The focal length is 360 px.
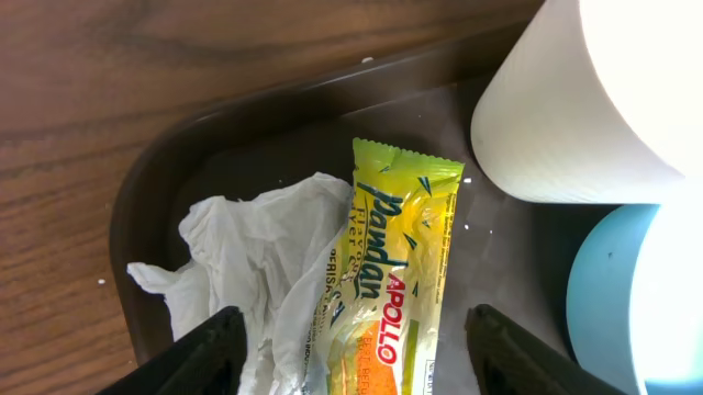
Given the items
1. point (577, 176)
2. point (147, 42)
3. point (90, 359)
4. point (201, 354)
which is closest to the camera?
point (201, 354)

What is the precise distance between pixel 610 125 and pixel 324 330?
0.094 meters

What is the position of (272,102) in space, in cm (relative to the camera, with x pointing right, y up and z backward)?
(-3.2, 3.8, -14.0)

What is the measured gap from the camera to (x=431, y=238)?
0.128 m

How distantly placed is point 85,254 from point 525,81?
17.0 centimetres

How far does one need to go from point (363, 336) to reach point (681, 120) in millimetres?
100

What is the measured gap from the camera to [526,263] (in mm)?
154

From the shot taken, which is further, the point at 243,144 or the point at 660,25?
the point at 243,144

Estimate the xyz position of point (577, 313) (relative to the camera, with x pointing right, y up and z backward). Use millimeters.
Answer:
(84, -43, -133)

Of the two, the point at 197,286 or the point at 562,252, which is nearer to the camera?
the point at 197,286

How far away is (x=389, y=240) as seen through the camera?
12.3 cm

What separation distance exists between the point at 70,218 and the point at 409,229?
13.4cm

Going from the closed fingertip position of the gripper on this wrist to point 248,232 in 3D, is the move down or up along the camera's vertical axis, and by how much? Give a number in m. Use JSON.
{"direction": "up", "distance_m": 0.022}

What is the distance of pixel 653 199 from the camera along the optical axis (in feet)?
0.312

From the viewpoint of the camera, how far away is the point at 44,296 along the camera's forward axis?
13.7 cm

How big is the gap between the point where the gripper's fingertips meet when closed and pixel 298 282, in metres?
0.026

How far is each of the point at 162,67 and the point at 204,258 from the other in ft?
0.297

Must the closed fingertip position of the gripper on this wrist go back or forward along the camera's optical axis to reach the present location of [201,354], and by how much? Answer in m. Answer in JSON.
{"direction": "back", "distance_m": 0.023}

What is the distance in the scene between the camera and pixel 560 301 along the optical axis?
15.3cm

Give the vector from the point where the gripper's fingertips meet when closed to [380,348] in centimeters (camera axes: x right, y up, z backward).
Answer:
(1.0, -1.7, -2.5)

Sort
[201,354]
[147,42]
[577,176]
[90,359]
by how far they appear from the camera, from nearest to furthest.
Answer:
[201,354]
[577,176]
[90,359]
[147,42]

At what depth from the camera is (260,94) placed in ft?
0.451

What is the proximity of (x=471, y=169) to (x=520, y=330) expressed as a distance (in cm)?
9.6

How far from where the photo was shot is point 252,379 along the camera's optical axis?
0.358ft

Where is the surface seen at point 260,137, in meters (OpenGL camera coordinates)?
(-0.039, 0.026, -0.150)

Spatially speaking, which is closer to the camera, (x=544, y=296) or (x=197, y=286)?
(x=197, y=286)

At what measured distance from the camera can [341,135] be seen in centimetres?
15.4
